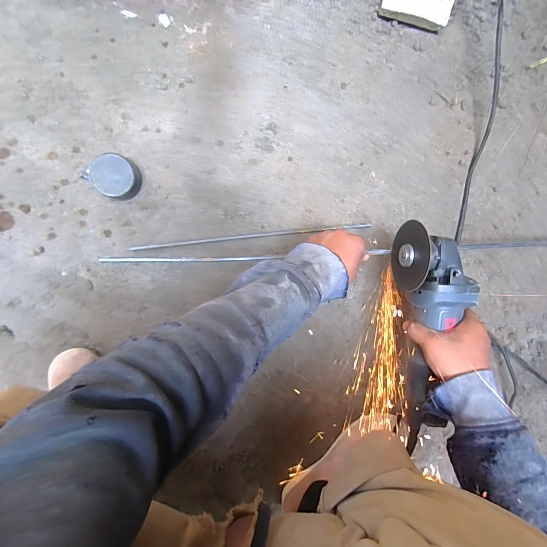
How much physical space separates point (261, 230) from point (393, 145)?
0.854 feet

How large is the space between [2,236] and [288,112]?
49.9cm

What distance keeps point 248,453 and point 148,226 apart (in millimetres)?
445

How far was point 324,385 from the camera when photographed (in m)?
0.510

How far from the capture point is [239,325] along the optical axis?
0.259 meters

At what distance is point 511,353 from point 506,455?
0.322m

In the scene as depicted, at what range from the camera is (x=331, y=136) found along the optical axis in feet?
1.475

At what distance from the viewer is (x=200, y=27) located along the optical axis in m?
0.418

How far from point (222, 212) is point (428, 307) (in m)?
0.335

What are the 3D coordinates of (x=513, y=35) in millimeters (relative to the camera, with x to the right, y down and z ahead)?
(396, -393, 457)

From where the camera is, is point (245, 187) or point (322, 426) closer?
point (245, 187)

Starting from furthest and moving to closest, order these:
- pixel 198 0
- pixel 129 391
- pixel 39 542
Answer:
pixel 198 0
pixel 129 391
pixel 39 542

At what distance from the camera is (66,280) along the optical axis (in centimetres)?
46.0

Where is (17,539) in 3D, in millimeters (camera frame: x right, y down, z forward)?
(-113, 117, 122)

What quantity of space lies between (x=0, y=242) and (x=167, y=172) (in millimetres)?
293

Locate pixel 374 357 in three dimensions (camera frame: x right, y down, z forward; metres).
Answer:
(0.162, 0.135, 0.446)

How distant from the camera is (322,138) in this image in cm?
44.8

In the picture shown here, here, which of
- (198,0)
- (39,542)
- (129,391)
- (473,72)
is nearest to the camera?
(39,542)

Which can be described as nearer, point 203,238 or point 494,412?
point 494,412

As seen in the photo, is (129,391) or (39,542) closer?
(39,542)

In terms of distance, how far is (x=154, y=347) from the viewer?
0.224m

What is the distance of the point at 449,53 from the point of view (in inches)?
17.82

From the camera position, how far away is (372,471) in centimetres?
33.2
